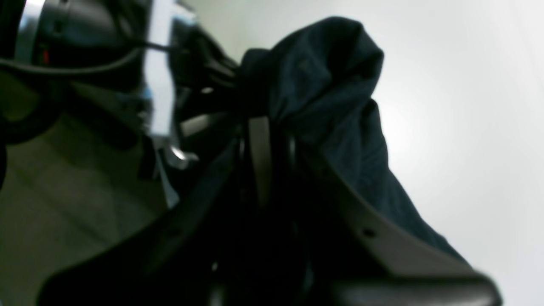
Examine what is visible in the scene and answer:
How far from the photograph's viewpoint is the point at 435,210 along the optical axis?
204mm

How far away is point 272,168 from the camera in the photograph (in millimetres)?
102

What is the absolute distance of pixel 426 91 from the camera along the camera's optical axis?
0.232 m

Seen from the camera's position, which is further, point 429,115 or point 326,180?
point 429,115

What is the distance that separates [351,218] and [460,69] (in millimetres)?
271

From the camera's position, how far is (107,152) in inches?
39.41

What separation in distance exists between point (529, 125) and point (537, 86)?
4.9cm

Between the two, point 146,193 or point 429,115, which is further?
point 146,193

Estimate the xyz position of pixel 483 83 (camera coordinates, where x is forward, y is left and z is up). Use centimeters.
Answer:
(23.6, -21.6, 7.2)

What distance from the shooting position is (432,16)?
0.254m

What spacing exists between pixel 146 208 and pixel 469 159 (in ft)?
3.405

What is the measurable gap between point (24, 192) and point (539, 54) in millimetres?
1508

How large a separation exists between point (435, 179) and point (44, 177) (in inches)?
52.57

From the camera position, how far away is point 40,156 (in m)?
0.984

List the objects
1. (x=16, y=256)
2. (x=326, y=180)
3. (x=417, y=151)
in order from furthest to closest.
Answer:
1. (x=16, y=256)
2. (x=417, y=151)
3. (x=326, y=180)

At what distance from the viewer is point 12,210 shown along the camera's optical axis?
3.030 feet

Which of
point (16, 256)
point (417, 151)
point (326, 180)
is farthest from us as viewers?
point (16, 256)

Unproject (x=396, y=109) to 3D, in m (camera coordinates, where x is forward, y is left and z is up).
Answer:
(0.227, -0.121, 0.043)

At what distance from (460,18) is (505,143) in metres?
0.145

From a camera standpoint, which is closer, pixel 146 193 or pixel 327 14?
pixel 327 14

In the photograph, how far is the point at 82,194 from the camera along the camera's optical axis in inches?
37.55

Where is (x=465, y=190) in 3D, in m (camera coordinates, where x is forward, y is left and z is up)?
(0.210, -0.175, -0.033)

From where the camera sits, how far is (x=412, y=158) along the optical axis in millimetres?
216
